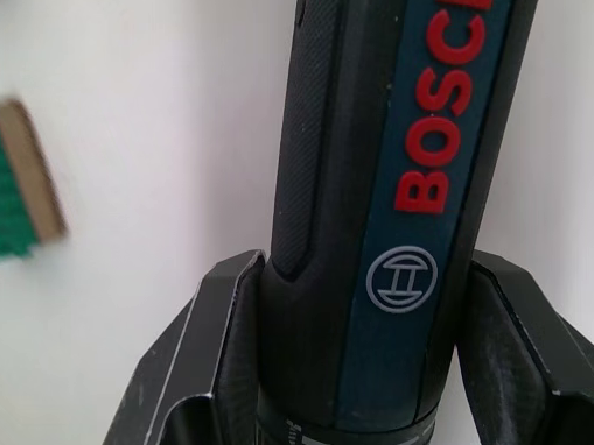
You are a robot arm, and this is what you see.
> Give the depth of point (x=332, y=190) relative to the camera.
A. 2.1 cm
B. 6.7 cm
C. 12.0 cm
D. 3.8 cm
B
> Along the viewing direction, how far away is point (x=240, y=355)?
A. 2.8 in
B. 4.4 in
A
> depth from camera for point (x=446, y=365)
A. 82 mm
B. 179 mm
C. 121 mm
A
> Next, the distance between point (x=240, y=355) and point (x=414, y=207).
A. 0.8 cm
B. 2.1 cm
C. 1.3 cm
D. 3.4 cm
D
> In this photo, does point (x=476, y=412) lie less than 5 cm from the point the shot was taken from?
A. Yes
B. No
B
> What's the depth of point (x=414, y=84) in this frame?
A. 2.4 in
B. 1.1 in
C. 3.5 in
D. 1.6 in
A
